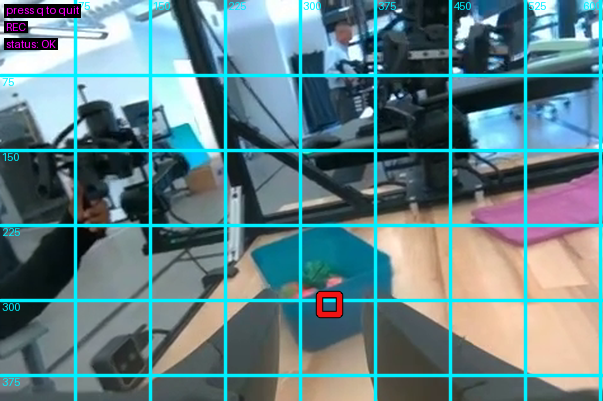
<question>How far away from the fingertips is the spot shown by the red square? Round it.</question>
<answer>31 centimetres</answer>
